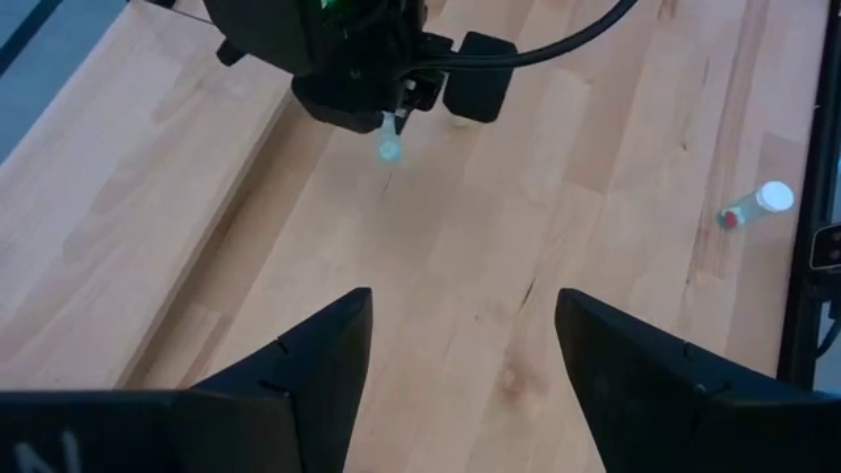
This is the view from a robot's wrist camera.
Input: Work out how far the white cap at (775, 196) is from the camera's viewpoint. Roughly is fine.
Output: 36 cm.
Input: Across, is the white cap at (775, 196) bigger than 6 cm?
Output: No.
